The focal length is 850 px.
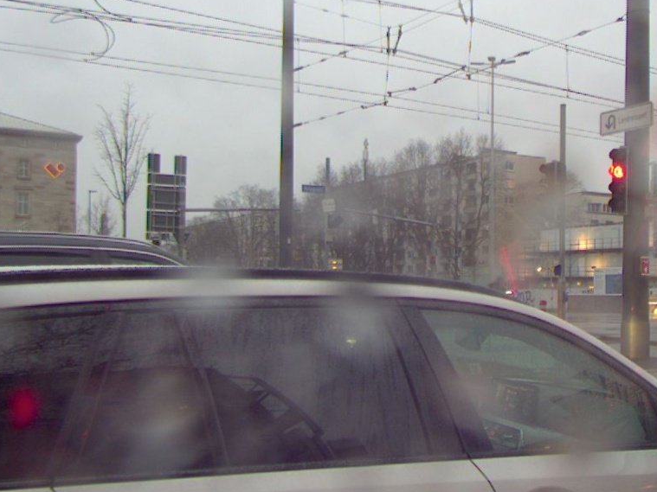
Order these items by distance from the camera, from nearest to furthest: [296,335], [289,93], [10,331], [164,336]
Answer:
[10,331] < [164,336] < [296,335] < [289,93]

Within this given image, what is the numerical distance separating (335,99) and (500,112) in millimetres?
8843

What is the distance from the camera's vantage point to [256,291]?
7.18 ft

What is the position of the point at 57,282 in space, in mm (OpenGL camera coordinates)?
(-636, -84, -2047)

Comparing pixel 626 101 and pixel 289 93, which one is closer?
pixel 626 101

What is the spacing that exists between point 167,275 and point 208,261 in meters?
0.29

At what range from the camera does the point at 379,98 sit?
21581 millimetres

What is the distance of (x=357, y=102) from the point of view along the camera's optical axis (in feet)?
76.7

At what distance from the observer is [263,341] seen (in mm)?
2235

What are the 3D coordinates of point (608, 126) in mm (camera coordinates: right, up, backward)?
(4927, 2006, -14757)

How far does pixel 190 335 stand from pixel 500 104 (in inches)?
537

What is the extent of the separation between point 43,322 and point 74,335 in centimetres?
12

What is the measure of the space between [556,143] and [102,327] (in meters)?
15.0

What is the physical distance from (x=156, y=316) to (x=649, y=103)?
535 inches

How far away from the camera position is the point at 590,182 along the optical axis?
1484 cm

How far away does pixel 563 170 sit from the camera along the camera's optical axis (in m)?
15.1

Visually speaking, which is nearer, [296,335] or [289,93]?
[296,335]

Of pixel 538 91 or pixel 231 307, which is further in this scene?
pixel 538 91

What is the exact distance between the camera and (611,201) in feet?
48.3

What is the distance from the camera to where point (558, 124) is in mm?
15130

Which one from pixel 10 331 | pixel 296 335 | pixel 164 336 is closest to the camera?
pixel 10 331

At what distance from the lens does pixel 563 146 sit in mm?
14949

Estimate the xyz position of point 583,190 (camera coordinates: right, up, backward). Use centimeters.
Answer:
(458, 95, -1502)
